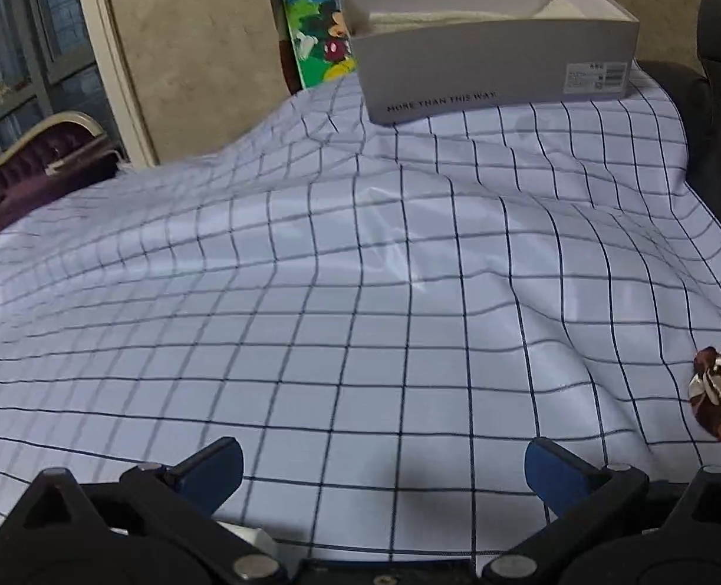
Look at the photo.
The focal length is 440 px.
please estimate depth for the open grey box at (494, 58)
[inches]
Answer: Around 16.0 inches
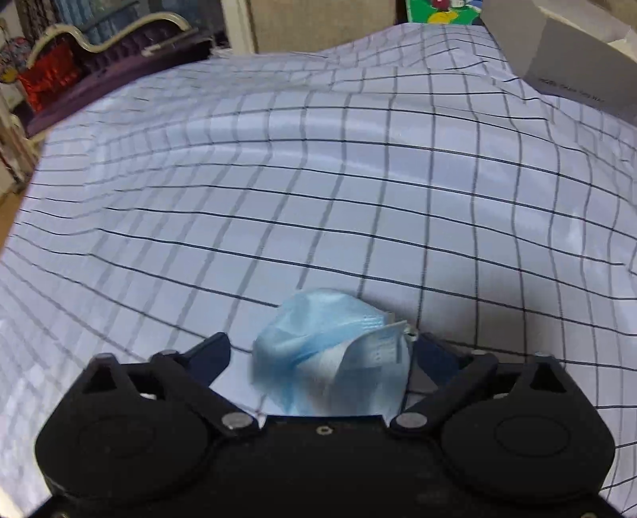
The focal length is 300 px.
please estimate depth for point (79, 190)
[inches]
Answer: Around 15.5 inches
